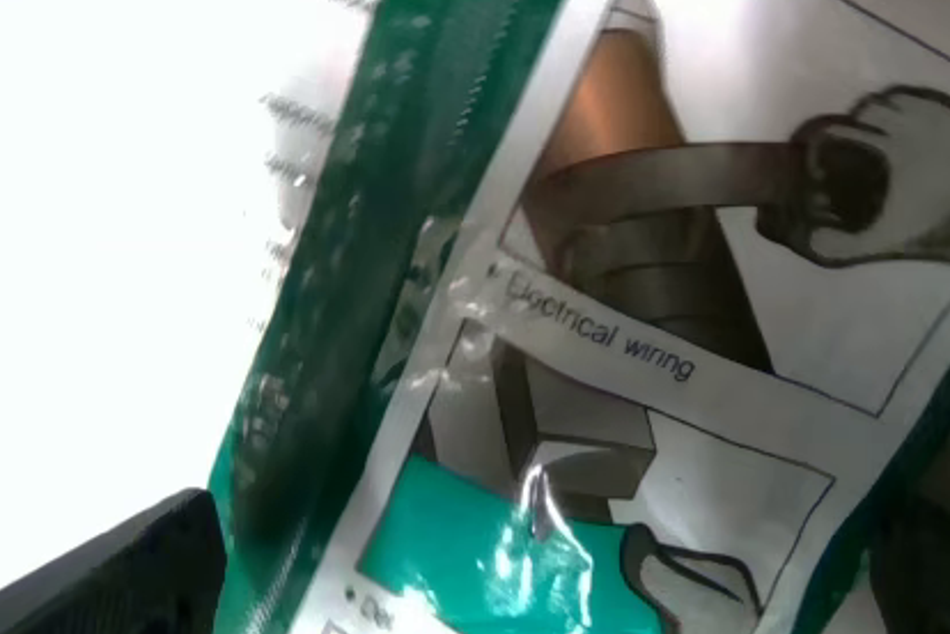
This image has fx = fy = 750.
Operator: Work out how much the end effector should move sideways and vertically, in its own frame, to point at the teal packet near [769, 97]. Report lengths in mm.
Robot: Move 29 mm right and 51 mm up.
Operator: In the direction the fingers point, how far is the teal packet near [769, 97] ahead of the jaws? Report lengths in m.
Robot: About 0.020 m.
